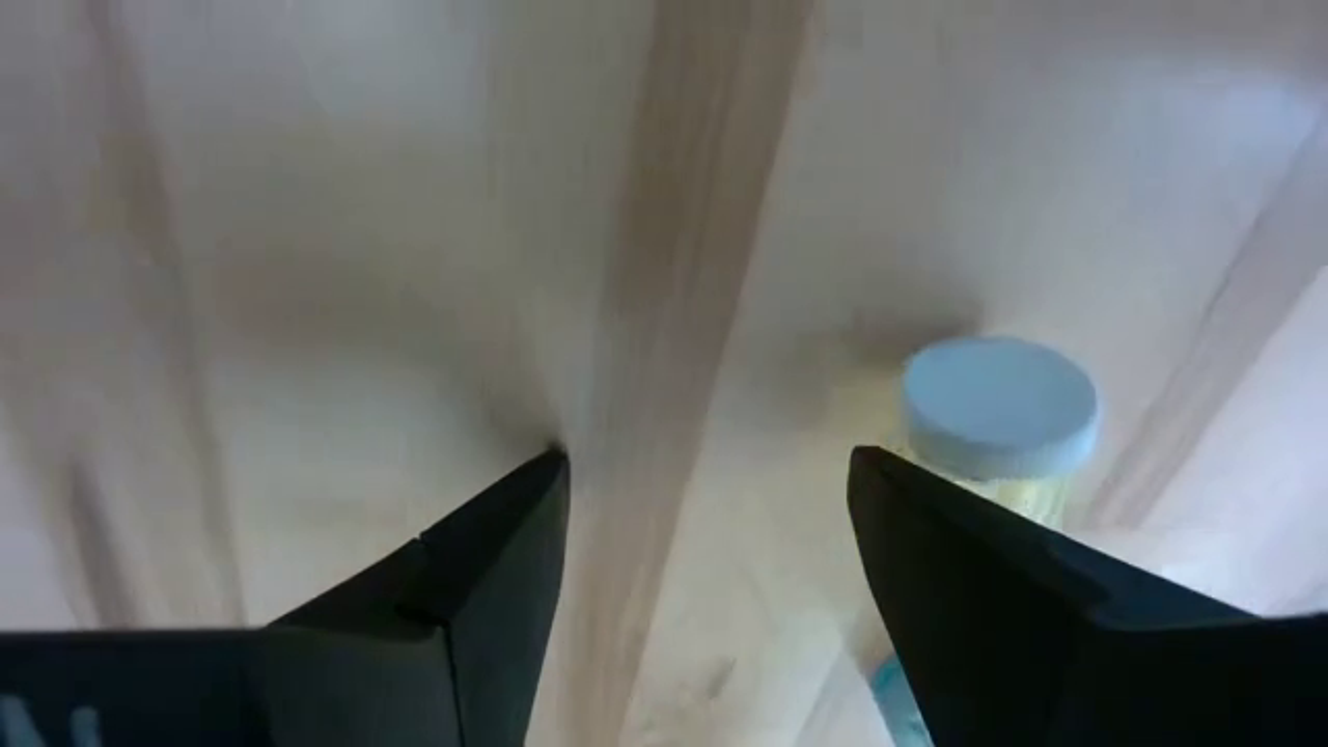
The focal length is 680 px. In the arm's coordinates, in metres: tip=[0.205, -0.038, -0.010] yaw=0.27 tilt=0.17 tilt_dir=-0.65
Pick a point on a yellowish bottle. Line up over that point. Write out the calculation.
Yellowish bottle: pixel (999, 424)
Where the gripper would land: (721, 467)
Error right in the picture: about 0.034 m
Error up in the picture: about 0.019 m
Picture right, in the arm's axes = (cos(yaw), sin(yaw)) = (cos(0.27), sin(0.27)) = (0.964, 0.267)
Picture up, in the arm's axes = (-sin(yaw), cos(yaw)) = (-0.267, 0.964)
Move = error right * picture right + error up * picture up = 0.034 * (0.964, 0.267) + 0.019 * (-0.267, 0.964) = (0.028, 0.027) m
Goal = tip + move = (0.205, -0.038) + (0.028, 0.027) = (0.233, -0.011) m
Length of the move = sqrt(0.028^2 + 0.027^2) = 0.039 m
Lined up before moving (within 0.02 m)? 0.039 >= 0.02, so no
